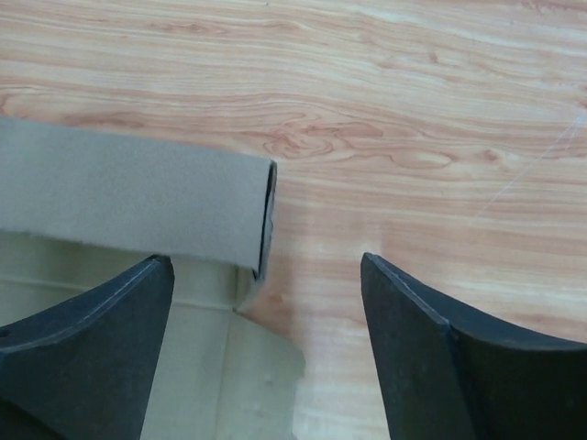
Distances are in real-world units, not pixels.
> dist the point at 140,315 to the point at 450,178?
9.1 inches
> dist the point at 53,321 to the point at 3,291?
6.8 inches
> dist the point at 308,163 to the point at 327,328?
4.1 inches
> Which object has the greater depth, the point at 327,328 or the point at 140,315?
the point at 327,328
> Compare the point at 3,291 with the point at 450,178: which one is closer to the camera?
the point at 3,291
> whether the point at 199,77 is farther from the viewer than the point at 53,321
yes
> Report the depth value at the point at 308,163.
10.2 inches
